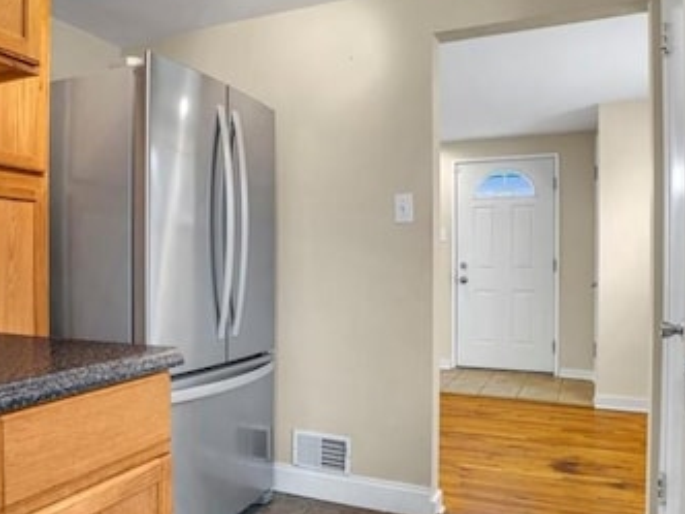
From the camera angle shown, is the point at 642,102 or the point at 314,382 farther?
the point at 642,102

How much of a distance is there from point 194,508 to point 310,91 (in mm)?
1853

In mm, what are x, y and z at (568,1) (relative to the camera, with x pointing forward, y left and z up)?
(2502, -845, 975)

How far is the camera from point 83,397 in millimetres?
1056

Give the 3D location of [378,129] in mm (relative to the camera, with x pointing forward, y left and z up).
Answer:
(2735, -142, 556)

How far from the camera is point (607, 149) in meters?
4.73

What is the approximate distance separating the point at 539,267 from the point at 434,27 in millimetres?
3709

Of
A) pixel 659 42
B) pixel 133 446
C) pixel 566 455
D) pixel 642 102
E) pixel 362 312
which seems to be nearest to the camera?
pixel 133 446

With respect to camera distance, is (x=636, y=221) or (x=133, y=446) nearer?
(x=133, y=446)

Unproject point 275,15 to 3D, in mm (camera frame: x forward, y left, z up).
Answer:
(2897, 329, 1130)

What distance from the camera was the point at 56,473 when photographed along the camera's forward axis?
100 centimetres

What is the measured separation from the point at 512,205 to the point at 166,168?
14.7 feet

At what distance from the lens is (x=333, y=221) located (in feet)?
9.21

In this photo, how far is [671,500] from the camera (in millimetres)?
2042

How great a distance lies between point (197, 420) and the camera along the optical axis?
2198 millimetres

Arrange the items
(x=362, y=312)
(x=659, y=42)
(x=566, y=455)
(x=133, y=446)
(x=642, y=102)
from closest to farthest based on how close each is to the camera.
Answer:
1. (x=133, y=446)
2. (x=659, y=42)
3. (x=362, y=312)
4. (x=566, y=455)
5. (x=642, y=102)

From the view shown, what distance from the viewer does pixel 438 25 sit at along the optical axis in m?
2.66

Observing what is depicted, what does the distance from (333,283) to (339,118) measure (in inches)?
29.3

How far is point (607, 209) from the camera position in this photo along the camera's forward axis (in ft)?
15.6

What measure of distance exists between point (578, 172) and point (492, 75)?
83.2 inches

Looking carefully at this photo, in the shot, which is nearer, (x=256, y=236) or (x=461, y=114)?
(x=256, y=236)

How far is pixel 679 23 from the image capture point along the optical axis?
6.39ft

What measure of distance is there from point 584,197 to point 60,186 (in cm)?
478
